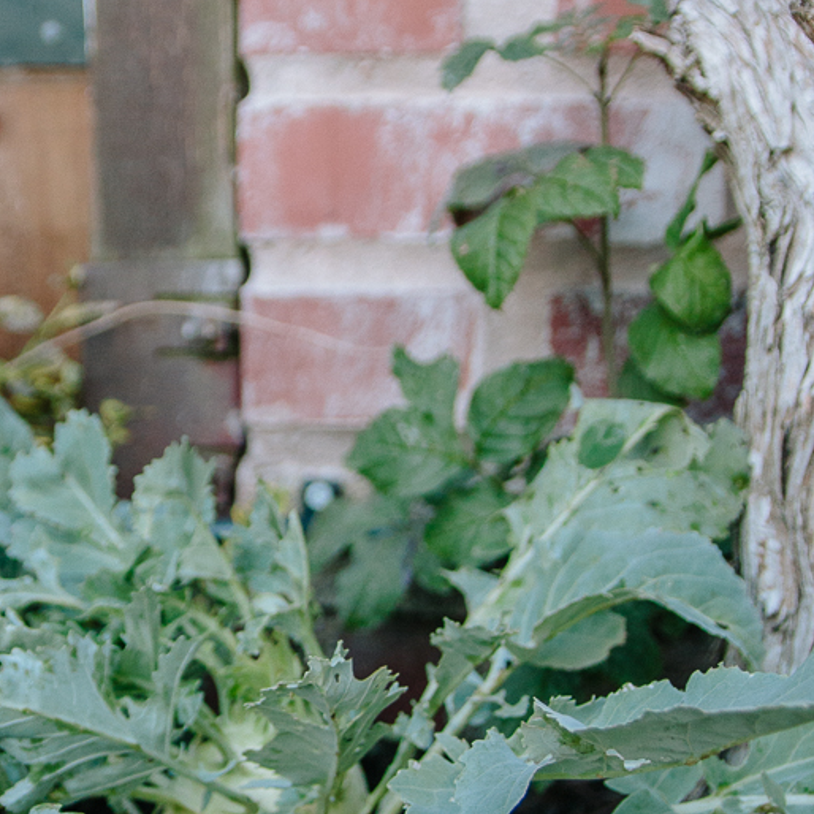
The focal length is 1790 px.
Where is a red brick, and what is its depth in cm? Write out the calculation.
Location: (374, 159)
Edge pixels: (239, 186), (591, 116)
Apparent span = sqrt((591 - 239)^2 + (186 - 116)^2) = 359 px
Physical span ≈ 15.4 cm
Depth = focal length * physical span / apparent span = 1790 * 15.4 / 359 = 76.8 cm
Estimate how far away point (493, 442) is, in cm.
70.2
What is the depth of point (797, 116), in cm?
58.2
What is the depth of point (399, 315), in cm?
78.1
